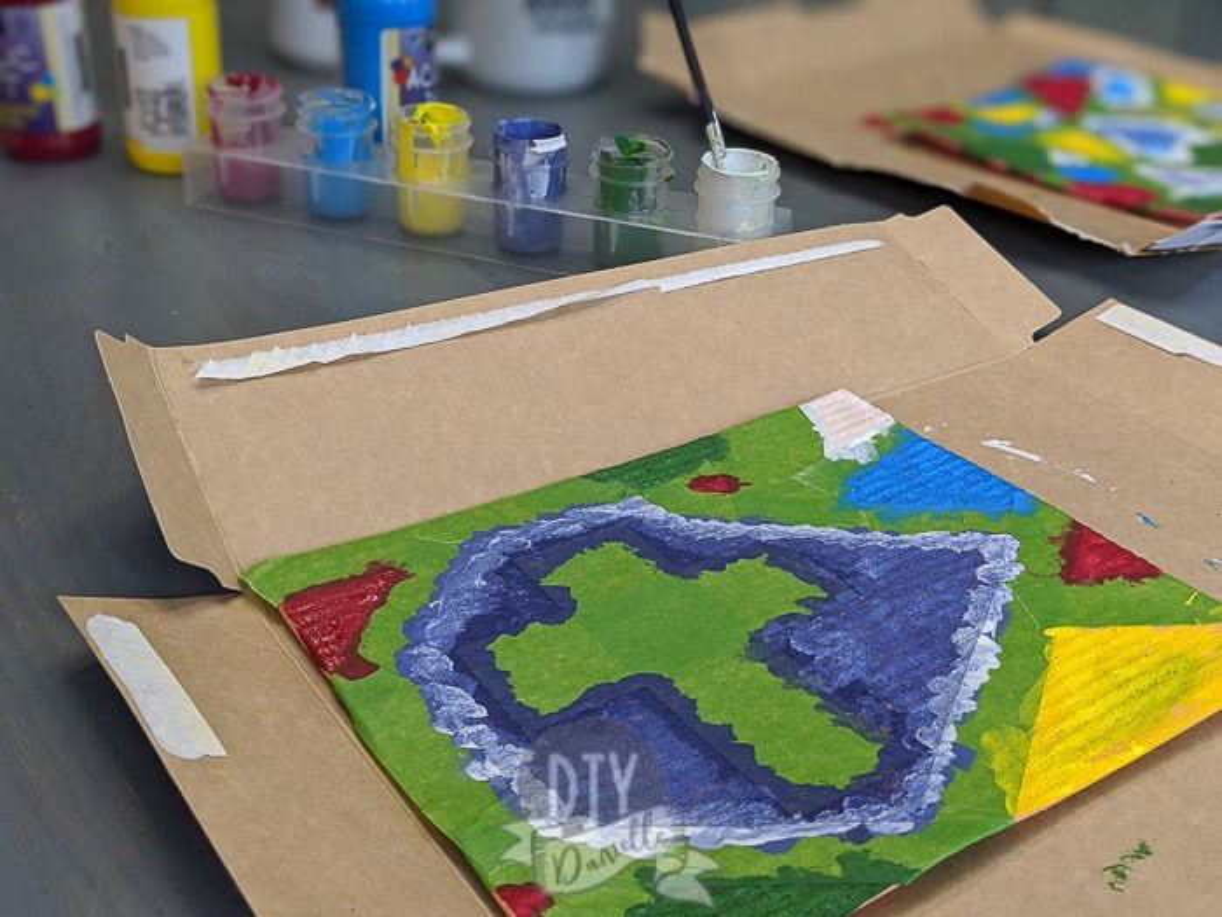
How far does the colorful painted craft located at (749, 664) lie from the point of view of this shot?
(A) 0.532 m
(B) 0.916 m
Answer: A
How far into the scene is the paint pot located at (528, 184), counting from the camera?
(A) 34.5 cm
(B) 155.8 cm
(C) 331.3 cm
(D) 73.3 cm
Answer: D
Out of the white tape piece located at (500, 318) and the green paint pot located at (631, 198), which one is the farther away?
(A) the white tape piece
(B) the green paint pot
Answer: B
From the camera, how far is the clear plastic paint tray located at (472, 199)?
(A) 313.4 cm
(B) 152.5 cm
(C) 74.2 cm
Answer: C
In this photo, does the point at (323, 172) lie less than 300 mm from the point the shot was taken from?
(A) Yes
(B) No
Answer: B
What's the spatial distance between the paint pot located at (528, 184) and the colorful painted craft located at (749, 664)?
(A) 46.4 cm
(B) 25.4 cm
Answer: B
